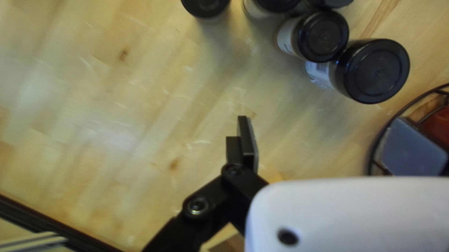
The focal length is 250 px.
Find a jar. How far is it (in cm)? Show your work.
Position in the image: (367, 74)
Opposite edges: (349, 45), (375, 103)
Apparent size = √((375 - 349)² + (103 - 45)²) = 64 px
Real size ≈ 5.4 cm
Depth = focal length · real size / apparent size = 250 · 5.4 / 64 = 21.1 cm
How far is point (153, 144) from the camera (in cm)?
36.0
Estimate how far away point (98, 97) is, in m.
0.34
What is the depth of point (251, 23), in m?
0.31
